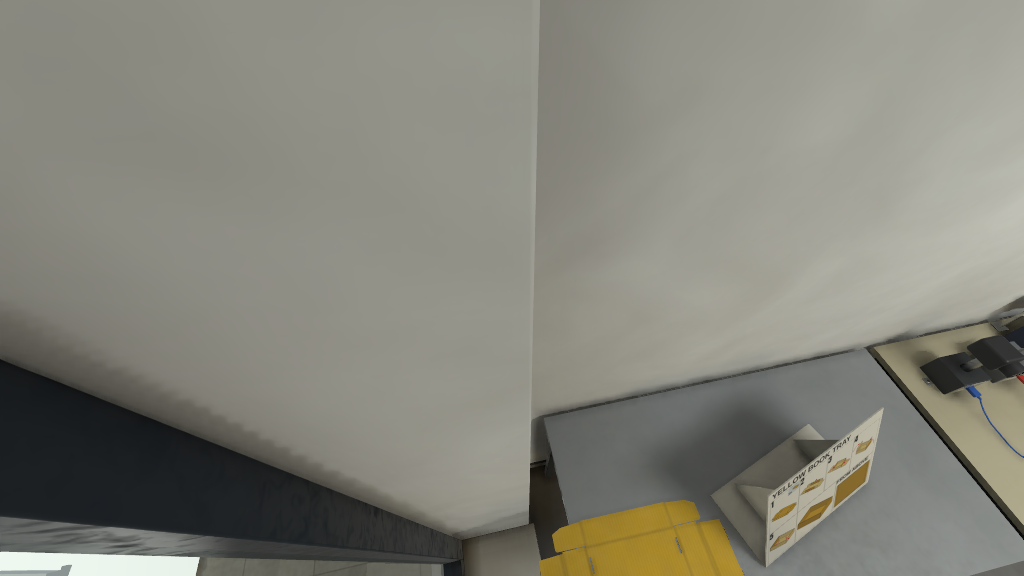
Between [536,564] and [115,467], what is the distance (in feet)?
5.46

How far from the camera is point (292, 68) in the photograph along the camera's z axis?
0.406 feet

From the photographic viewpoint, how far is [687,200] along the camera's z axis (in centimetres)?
58.4

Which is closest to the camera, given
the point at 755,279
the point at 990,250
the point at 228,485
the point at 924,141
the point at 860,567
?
the point at 228,485

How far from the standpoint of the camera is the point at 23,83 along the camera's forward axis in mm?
113

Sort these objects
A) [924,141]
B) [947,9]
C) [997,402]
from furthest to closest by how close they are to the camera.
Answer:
[997,402] → [924,141] → [947,9]

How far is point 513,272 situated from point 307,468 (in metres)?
0.39

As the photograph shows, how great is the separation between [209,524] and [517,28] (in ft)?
1.39

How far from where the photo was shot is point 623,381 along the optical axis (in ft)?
3.88

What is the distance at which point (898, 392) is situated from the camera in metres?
1.27

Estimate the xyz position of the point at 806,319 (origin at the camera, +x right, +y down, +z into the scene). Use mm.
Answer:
(821, 88, 1073)

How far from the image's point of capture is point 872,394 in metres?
1.27

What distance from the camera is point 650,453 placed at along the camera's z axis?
1.19 metres

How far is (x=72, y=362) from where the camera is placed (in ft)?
0.71

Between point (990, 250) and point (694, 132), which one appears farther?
point (990, 250)

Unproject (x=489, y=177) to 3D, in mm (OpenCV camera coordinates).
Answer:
(-10, -50, 173)

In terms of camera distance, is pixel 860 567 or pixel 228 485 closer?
pixel 228 485

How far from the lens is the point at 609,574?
3.335 ft

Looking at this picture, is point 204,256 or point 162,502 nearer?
point 204,256

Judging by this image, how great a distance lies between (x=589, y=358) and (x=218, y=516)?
31.49 inches

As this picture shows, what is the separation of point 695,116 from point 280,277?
0.48 m

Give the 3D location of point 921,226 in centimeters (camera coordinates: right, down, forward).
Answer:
(83.8, -12.6, 78.8)

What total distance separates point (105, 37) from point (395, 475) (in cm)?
56.6
